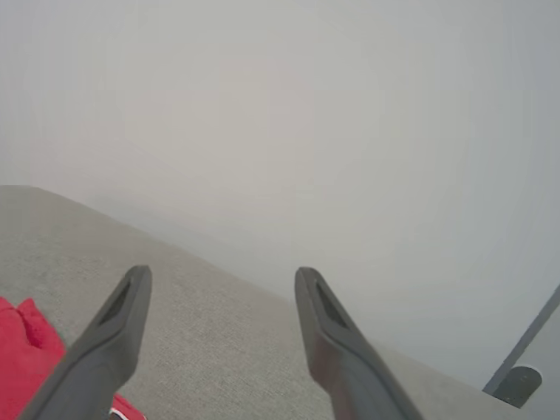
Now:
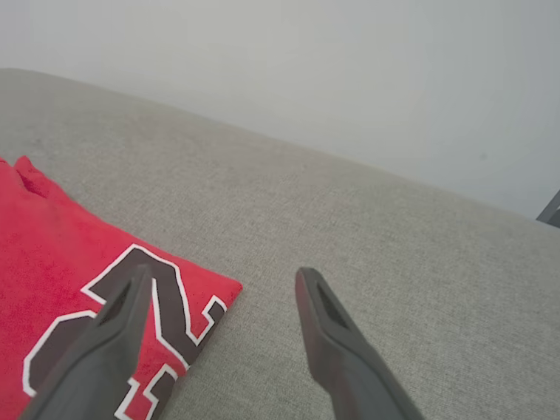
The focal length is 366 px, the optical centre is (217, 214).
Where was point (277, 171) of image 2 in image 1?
[250, 327]
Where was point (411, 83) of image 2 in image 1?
[376, 245]
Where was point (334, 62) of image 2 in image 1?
[310, 219]
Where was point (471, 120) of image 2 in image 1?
[428, 283]
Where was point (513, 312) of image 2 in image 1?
out of view
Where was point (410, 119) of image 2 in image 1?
[376, 275]
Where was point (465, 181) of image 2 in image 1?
[427, 336]
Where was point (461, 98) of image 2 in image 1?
[418, 264]
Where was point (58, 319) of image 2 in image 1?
out of view
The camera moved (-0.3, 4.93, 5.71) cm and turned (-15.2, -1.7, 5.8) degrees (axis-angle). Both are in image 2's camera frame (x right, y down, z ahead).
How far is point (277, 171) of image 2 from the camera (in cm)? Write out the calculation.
In image 1: (250, 327)
Lens distortion: small
With the camera's turn undone = (250, 327) rotated by (15.2, 1.7, -5.8) degrees = (265, 223)
Disparity in y = 223 - 171 = 52 px
Pixels from centre = 223 - 214 = 9 px
Depth = (focal length * move down - pixels from centre * move ahead) / disparity = (366 * 4.93 - 9 * 5.71) / 52 = (1804.38 - 51.39) / 52 = 1752.99 / 52 = 33.7 cm
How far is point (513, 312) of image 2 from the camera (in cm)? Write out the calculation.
In image 1: out of view, so can't triangulate
Depth ≈ 23.0 cm
